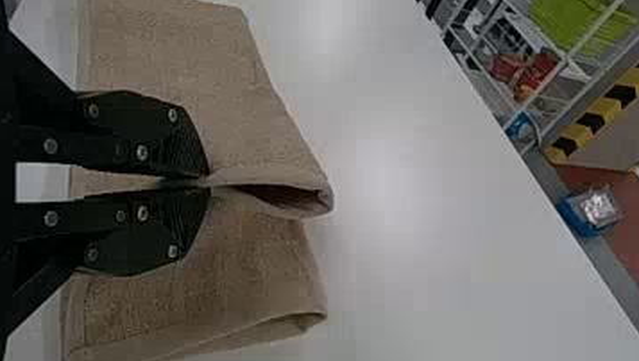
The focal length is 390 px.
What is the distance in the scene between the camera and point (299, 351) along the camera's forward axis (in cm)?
26.8

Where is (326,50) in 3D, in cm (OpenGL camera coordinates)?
(1.1, 18.1, -54.3)

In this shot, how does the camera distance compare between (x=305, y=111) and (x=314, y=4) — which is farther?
(x=314, y=4)

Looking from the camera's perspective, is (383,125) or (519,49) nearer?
(383,125)

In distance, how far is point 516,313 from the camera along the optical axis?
34.9cm

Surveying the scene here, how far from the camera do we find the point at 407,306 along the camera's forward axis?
0.318 meters

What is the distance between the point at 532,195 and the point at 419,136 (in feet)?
0.540

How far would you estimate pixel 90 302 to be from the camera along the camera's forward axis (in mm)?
235

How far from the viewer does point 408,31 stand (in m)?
0.678

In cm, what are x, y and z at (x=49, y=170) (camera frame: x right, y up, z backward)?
(-20.0, 0.7, -29.7)

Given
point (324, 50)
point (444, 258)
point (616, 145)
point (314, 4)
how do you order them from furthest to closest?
point (616, 145)
point (314, 4)
point (324, 50)
point (444, 258)

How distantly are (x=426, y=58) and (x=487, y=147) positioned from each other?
0.203 metres

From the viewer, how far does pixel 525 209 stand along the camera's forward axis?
45.6cm

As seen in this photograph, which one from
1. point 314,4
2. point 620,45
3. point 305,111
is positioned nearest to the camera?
point 305,111

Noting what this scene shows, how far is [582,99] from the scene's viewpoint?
198.9cm

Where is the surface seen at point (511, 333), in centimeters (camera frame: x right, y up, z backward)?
(17.0, -13.6, -33.3)

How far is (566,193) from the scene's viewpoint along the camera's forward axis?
2059mm

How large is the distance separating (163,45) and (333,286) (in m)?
0.288

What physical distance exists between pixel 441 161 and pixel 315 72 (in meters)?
0.194

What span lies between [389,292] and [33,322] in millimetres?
242

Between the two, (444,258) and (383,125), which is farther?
(383,125)

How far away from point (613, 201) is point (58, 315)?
2.374m

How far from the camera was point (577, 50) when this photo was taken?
1376 mm
